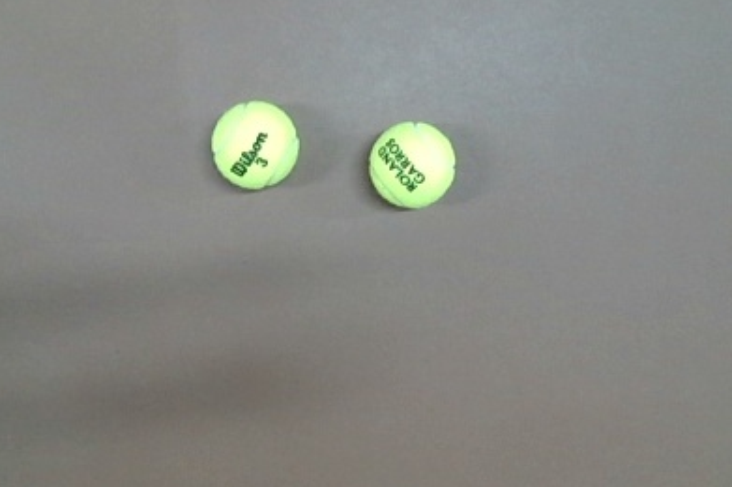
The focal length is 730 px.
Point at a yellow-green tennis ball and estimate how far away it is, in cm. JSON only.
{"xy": [410, 162], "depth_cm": 55.2}
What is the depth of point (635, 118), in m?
0.608
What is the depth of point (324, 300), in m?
0.634
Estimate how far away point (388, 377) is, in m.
0.647
